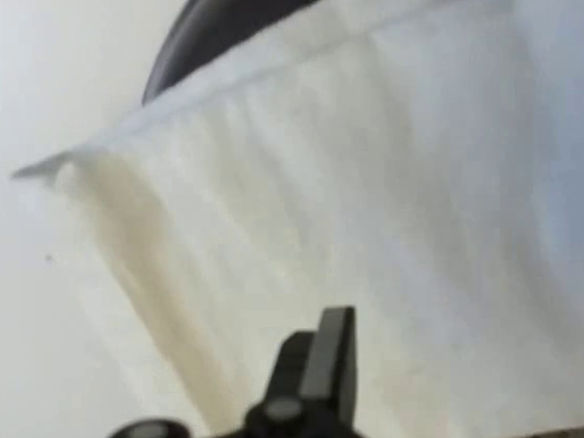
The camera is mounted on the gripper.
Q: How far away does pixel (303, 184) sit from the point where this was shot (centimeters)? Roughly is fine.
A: 24 cm
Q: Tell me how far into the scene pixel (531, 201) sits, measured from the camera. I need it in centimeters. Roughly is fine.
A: 21 cm
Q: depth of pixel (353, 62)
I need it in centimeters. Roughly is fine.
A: 22 cm
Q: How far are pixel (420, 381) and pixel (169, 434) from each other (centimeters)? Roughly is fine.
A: 16 cm
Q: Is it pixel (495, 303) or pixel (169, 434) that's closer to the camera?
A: pixel (169, 434)
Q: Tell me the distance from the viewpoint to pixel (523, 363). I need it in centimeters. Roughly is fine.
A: 23 cm
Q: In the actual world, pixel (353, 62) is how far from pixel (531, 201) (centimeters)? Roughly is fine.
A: 7 cm
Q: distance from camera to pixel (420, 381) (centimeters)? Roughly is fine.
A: 25 cm
